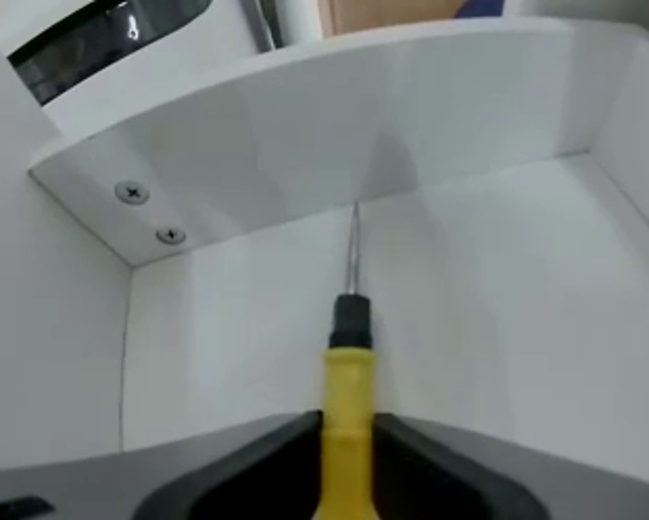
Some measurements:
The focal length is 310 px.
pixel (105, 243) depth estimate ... 0.13 metres
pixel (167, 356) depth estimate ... 0.13 metres
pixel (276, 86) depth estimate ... 0.09 metres
